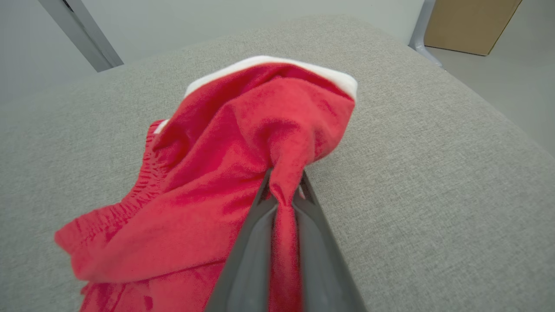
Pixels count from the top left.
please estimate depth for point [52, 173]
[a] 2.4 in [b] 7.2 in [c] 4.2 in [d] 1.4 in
[b] 7.2 in

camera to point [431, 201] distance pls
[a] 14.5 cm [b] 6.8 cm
[a] 14.5 cm

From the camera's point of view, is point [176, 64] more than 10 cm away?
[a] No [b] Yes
[b] Yes

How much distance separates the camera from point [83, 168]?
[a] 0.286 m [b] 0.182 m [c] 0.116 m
[b] 0.182 m

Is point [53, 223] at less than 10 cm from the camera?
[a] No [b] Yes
[a] No

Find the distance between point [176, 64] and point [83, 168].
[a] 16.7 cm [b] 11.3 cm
[a] 16.7 cm

